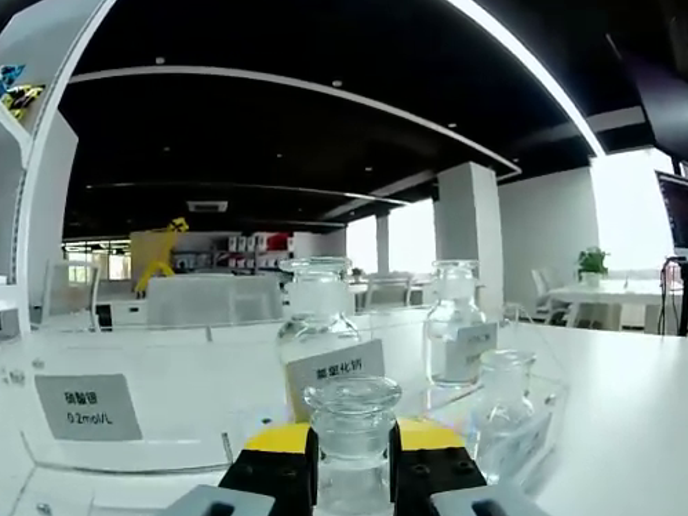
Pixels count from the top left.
Pixel (455, 142) appears at a camera distance of 365 cm.
Straight-line distance, pixel (439, 308) to pixel (527, 224): 524 cm.
Looking at pixel (377, 483) and pixel (375, 244), what sits nearer the lens is pixel (377, 483).
Between pixel (439, 308) and pixel (527, 224), the one that comes first in depth is pixel (439, 308).
The depth of pixel (306, 239) is 537 cm.
The Euclidean distance from pixel (484, 232) to pixel (306, 239) measures 310 cm.
